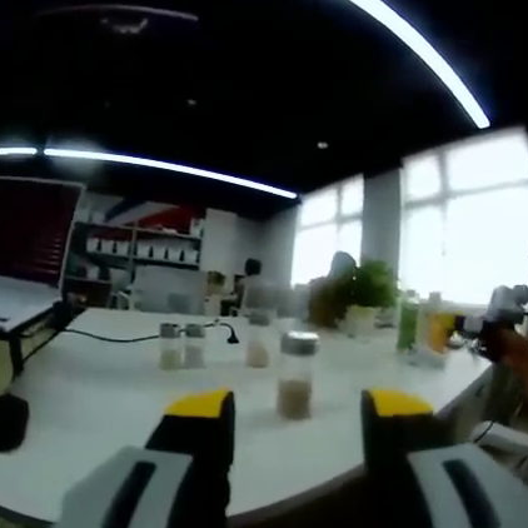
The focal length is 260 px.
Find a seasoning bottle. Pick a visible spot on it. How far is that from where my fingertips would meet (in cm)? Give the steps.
Where the fingertips would meet: pixel (294, 377), depth ≈ 12.4 cm
Seasoning bottle: pixel (299, 345), depth ≈ 34.6 cm
Ahead = object depth - fingertip depth = 34.6 - 12.4 = 22.2 cm
Right of the fingertips ≈ 0.3 cm
Down from the fingertips ≈ 4.3 cm
Straight-line distance = sqrt(ahead^2 + right^2 + down^2) = sqrt(22.2^2 + 0.3^2 + 4.3^2) = 22.6 cm
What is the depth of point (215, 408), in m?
0.09
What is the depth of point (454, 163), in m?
2.33
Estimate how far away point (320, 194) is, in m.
4.33
